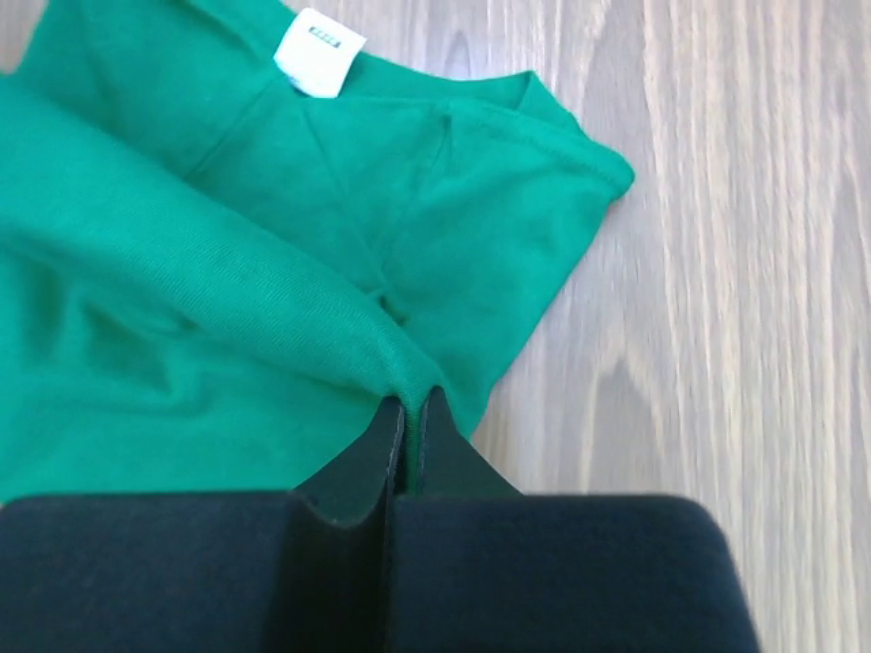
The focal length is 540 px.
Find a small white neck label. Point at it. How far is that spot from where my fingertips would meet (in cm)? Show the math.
Where the fingertips would meet: at (419, 400), depth ≈ 14.9 cm
Small white neck label: at (316, 53), depth ≈ 21.6 cm
Ahead = object depth − fingertip depth = 21.6 − 14.9 = 6.7 cm
Right of the fingertips ≈ -4.4 cm
Down from the fingertips ≈ -13.1 cm
Straight-line distance = √(ahead² + right² + down²) = √(6.7² + (-4.4)² + (-13.1)²) = 15.4 cm
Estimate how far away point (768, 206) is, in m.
0.223
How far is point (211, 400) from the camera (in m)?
0.186
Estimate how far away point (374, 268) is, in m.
0.207
